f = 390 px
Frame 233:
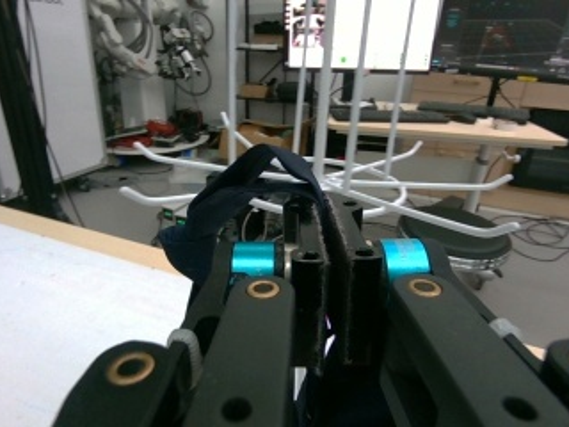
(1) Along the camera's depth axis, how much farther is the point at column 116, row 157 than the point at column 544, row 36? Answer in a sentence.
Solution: From the viewpoint, the point at column 116, row 157 is farther than the point at column 544, row 36 by approximately 1.24 meters.
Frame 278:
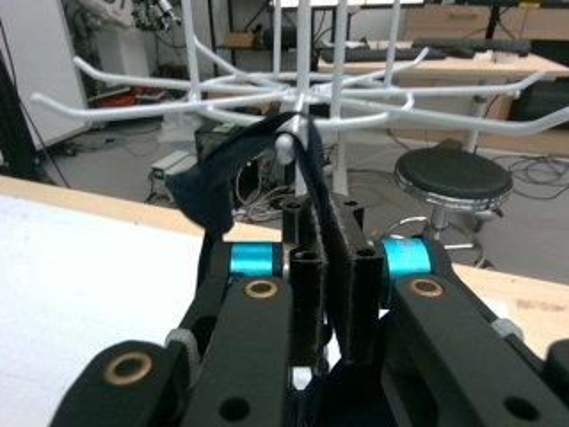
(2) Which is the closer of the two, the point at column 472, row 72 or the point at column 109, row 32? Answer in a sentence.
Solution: Between the point at column 472, row 72 and the point at column 109, row 32, the lens is nearest to the point at column 472, row 72.
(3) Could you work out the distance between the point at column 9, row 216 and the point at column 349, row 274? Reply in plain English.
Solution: Straight-line distance, the point at column 9, row 216 to the point at column 349, row 274: 0.53 meters.
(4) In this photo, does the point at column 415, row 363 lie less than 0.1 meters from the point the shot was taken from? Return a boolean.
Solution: True
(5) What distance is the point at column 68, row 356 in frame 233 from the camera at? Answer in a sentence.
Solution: Relative to the camera, the point at column 68, row 356 in frame 233 sits at a depth of 0.35 meters.
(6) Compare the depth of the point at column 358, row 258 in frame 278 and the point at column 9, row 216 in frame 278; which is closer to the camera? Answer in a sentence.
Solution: Weighing the point at column 358, row 258 in frame 278 against the point at column 9, row 216 in frame 278 for camera distance, the nearer is the point at column 358, row 258 in frame 278.
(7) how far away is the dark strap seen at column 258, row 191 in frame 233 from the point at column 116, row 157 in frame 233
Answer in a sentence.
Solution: The real-world distance between the point at column 116, row 157 in frame 233 and the dark strap seen at column 258, row 191 in frame 233 is approximately 2.88 meters.
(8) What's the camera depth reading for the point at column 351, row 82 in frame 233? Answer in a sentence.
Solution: The point at column 351, row 82 in frame 233 lies at roughly 1.76 meters from the camera.
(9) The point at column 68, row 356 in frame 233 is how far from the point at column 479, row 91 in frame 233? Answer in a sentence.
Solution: distance from the point at column 479, row 91 in frame 233 to the point at column 68, row 356 in frame 233 is roughly 2.34 meters
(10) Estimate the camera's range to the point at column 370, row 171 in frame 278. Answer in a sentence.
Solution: The estimated depth of the point at column 370, row 171 in frame 278 from the camera is 2.15 meters.
